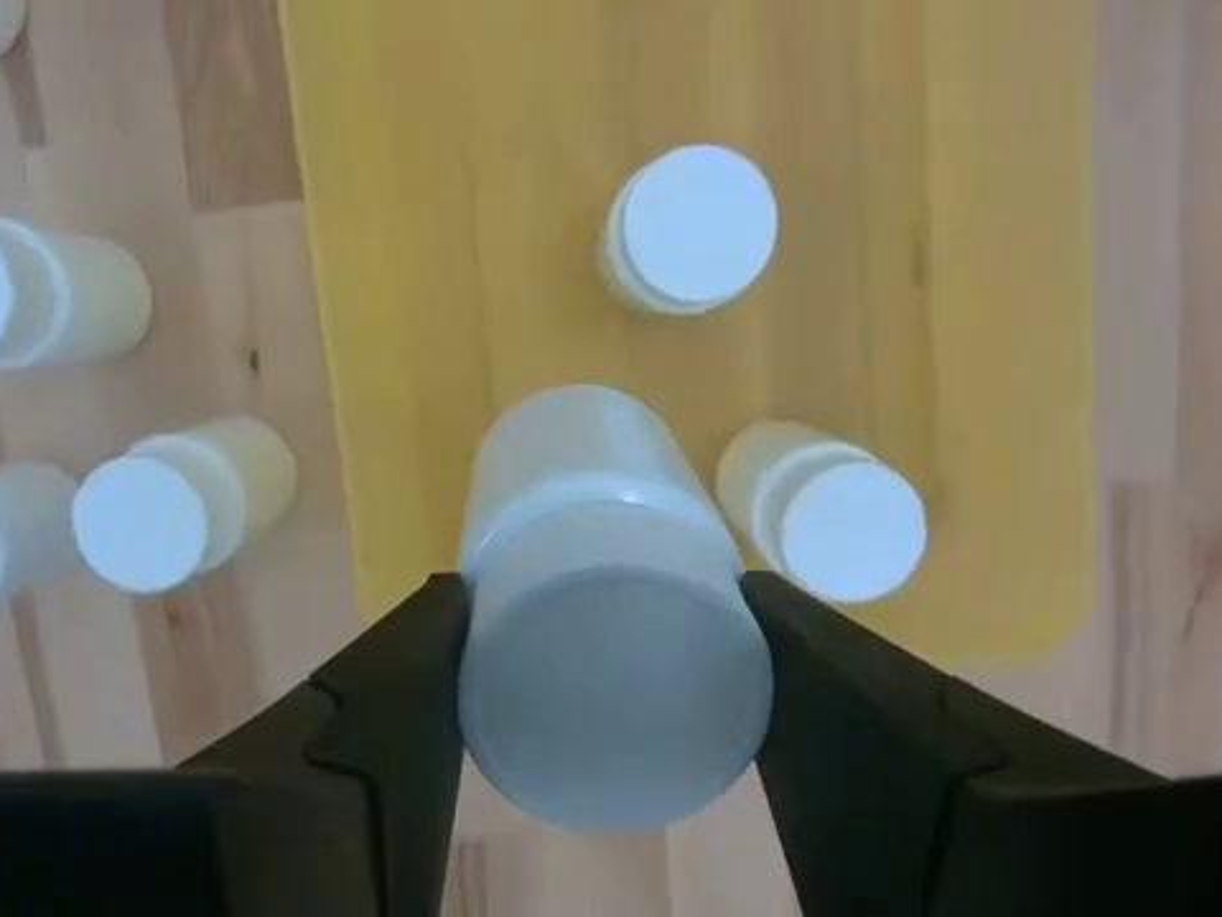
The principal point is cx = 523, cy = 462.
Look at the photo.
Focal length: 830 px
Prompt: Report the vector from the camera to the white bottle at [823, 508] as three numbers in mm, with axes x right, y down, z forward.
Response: (73, 10, 203)

